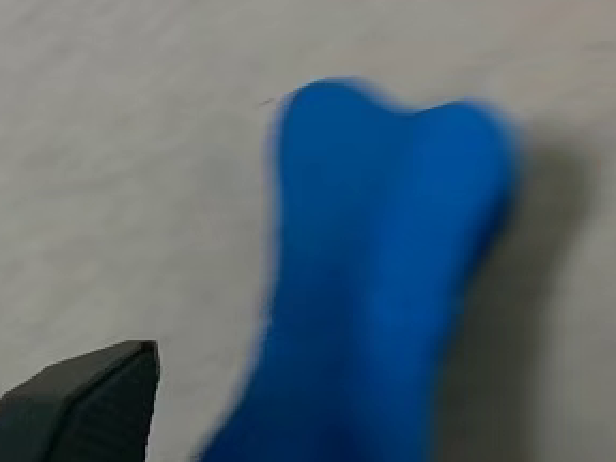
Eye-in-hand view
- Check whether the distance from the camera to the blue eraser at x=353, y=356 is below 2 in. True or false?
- False.
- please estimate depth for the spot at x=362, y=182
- 12.5 cm.
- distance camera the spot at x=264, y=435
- 10.9 cm.
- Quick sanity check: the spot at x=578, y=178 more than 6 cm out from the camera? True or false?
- True.
